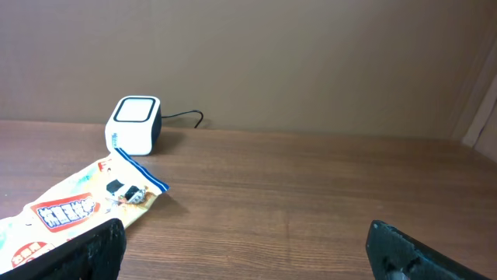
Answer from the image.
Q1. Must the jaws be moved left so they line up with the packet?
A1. yes

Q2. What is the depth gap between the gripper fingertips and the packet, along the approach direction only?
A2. about 205 mm

